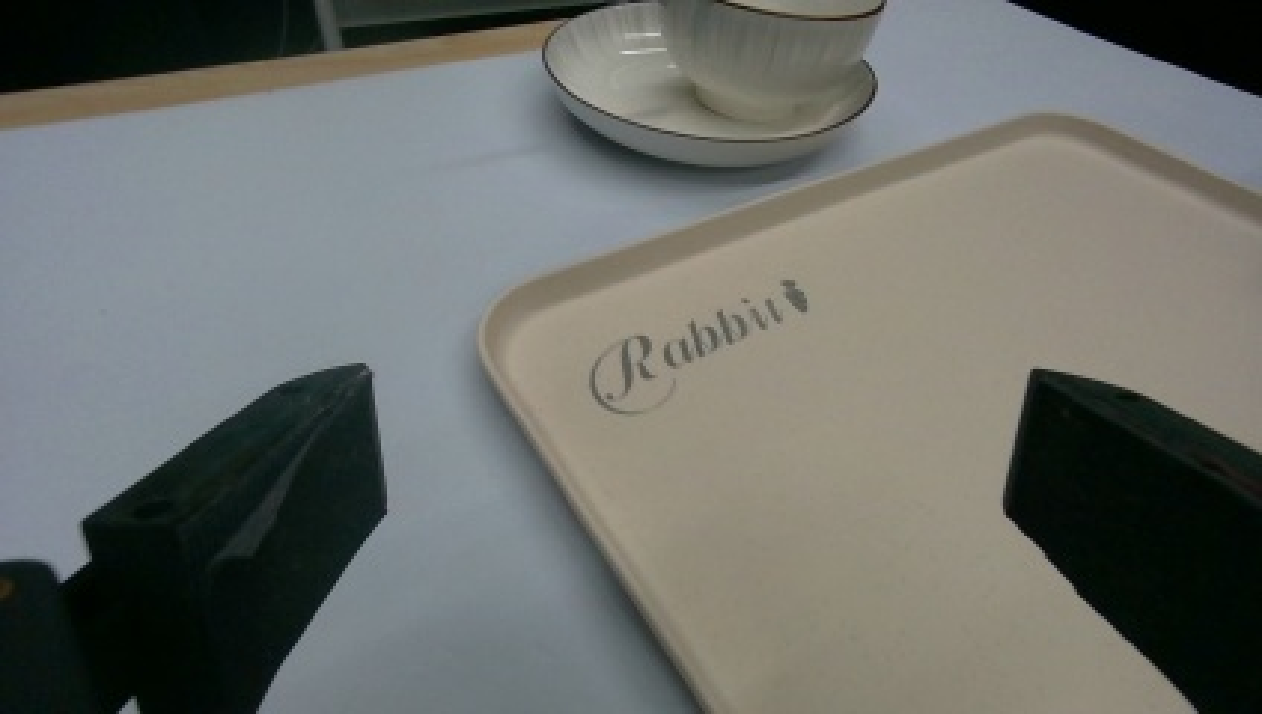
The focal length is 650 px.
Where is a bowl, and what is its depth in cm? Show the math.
Position in the image: (763, 52)
Opposite edges: (674, 60), (861, 60)
Apparent size = 861 − 674 = 187 px
Actual size ≈ 9.4 cm
Distance from the camera = focal length × actual size / apparent size = 650 × 9.4 / 187 = 32.7 cm
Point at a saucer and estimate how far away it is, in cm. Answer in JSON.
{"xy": [623, 90], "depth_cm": 37.1}
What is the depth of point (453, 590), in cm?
17.3
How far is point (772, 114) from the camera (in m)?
0.35
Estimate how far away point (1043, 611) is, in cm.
17.8
